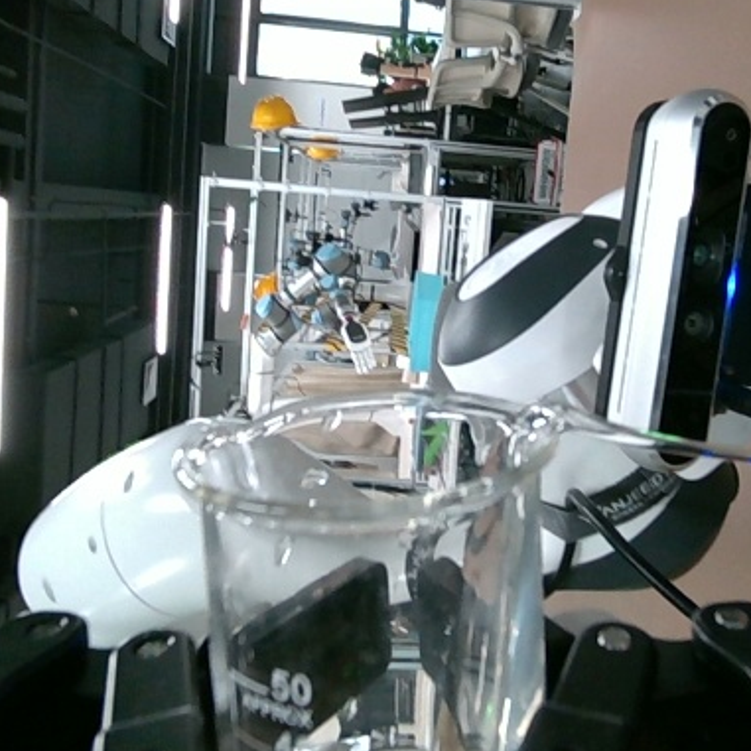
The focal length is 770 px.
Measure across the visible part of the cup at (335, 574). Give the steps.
Physical size ≈ 4.5 cm
Endpoints: (207, 574), (541, 574)
Size in the image = 541 − 207 = 334 px
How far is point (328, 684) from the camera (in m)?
0.094
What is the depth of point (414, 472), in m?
0.138
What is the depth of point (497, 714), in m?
0.090
